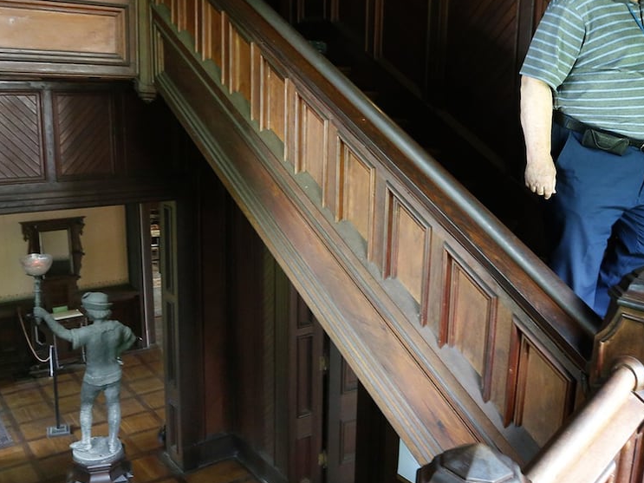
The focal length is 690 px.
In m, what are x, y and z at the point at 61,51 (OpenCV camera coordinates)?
(-1.34, -0.98, 3.52)

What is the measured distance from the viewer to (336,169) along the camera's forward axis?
2.25 metres

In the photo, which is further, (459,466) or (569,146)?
(569,146)

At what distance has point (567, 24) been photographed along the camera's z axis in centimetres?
181

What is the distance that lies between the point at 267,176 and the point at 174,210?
243cm

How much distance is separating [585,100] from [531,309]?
2.12 ft

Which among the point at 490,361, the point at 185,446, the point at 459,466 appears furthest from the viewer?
the point at 185,446

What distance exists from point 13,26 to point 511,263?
2885 millimetres

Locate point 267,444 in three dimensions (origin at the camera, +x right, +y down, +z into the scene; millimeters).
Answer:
(-421, 1549, 5215)

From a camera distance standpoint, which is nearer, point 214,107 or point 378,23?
point 214,107

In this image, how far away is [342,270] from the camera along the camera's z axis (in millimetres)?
2248

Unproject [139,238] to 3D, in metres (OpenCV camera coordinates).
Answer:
(-2.10, -0.03, 7.86)

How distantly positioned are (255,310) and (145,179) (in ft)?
4.06

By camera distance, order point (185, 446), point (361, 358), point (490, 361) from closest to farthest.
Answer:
point (490, 361) → point (361, 358) → point (185, 446)

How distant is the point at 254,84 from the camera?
2688mm

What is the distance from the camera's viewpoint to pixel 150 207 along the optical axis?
7784mm

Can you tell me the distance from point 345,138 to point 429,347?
71 cm

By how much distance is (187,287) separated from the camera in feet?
16.6

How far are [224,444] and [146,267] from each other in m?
2.94

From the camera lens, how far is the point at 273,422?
513 centimetres

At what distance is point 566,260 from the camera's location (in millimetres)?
1957

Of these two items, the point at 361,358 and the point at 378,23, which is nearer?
the point at 361,358

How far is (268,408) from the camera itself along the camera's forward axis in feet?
16.9
